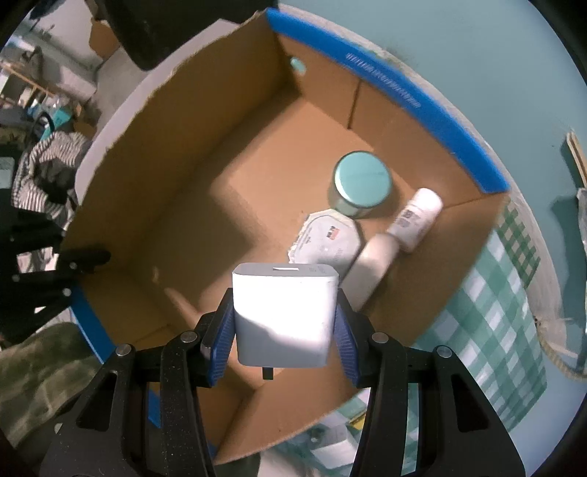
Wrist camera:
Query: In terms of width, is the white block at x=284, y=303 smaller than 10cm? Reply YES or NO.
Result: YES
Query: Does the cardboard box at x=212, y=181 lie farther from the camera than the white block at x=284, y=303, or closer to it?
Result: farther
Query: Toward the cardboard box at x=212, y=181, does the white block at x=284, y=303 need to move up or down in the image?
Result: up
